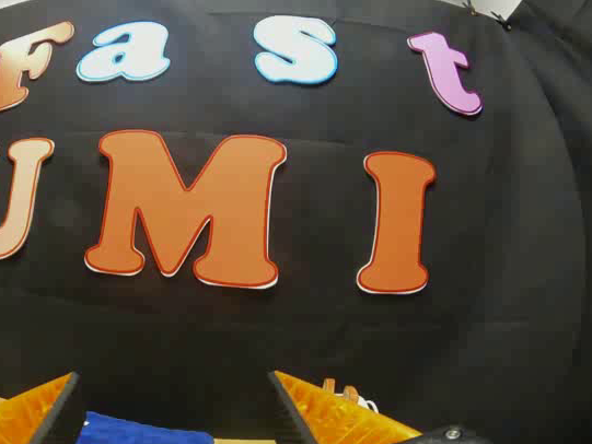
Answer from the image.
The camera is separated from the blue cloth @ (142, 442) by 0.465 meters.
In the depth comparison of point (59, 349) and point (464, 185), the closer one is point (59, 349).
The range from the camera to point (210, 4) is 0.760 meters.
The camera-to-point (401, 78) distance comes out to 0.763 meters.
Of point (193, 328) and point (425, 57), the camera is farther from point (425, 57).
